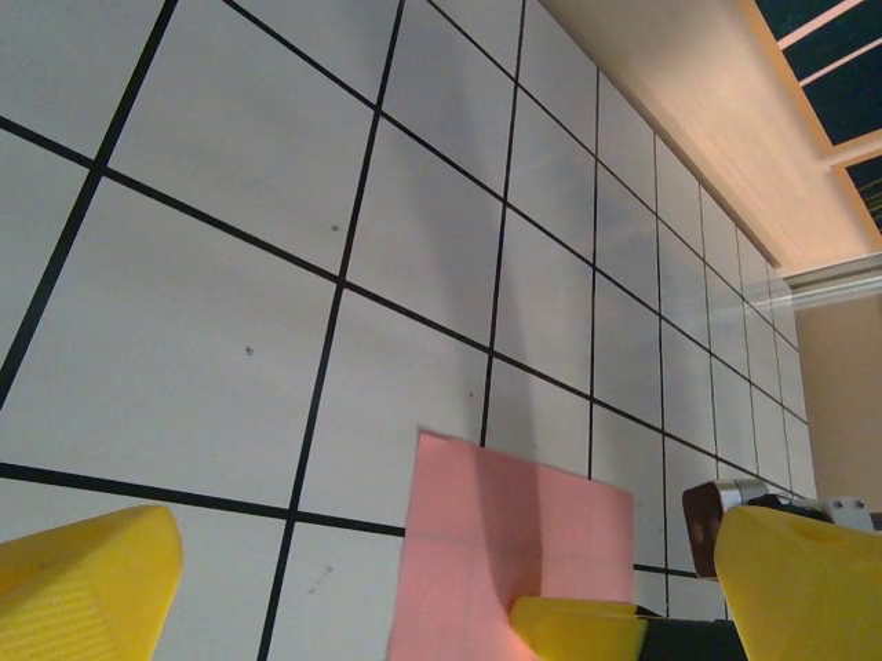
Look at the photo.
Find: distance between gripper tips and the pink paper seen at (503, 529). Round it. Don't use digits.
twenty centimetres
